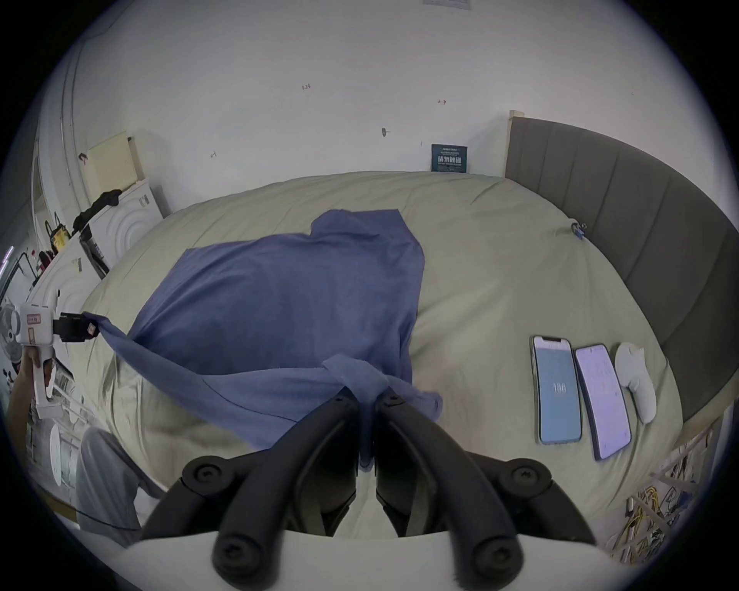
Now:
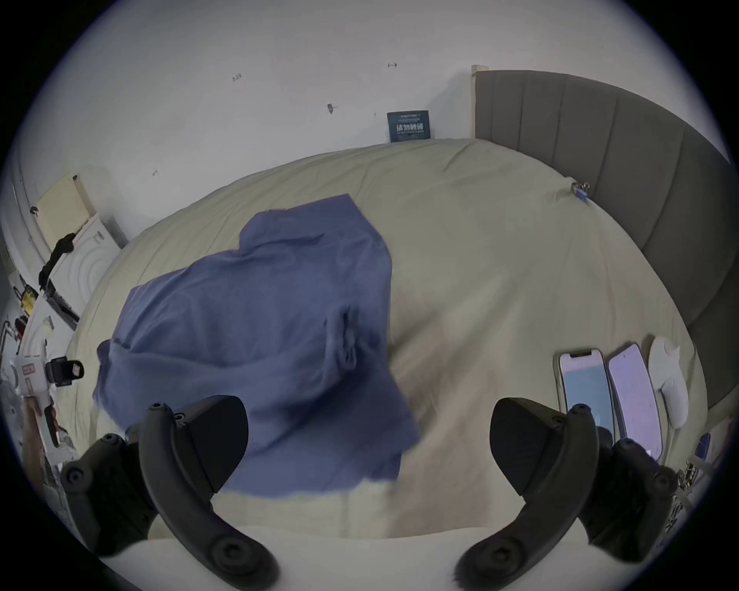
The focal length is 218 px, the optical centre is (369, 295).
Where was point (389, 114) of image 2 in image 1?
[433, 146]
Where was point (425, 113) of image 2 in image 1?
[464, 149]
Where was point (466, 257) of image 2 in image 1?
[475, 265]
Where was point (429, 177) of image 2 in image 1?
[459, 206]
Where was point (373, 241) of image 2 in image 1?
[414, 245]
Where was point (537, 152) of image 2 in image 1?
[552, 196]
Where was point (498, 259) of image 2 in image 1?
[497, 270]
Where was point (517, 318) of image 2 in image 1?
[504, 306]
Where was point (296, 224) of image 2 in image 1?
[359, 224]
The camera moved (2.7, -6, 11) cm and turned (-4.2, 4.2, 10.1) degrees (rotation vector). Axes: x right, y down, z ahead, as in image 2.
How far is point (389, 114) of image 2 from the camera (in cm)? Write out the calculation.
Match in image 1: (433, 146)
Lens distortion: too large to triangulate
Estimated depth: about 69.8 cm
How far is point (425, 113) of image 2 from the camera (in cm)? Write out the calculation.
Match in image 1: (464, 149)
Lens distortion: too large to triangulate
Estimated depth: about 69.2 cm
